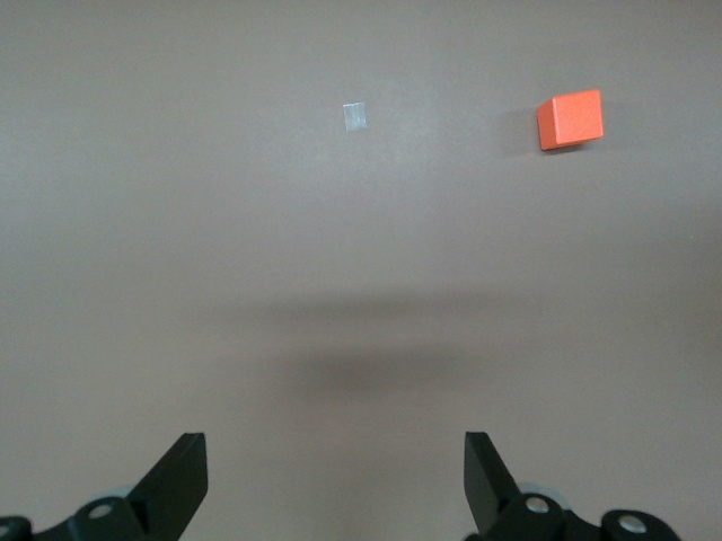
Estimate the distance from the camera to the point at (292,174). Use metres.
0.518 m.
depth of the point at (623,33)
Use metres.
0.480 m.
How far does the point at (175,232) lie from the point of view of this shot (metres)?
0.535 m.
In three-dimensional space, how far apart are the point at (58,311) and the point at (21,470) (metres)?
0.234 m.
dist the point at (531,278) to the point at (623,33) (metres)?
0.290 m.
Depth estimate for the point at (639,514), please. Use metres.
0.096 m.
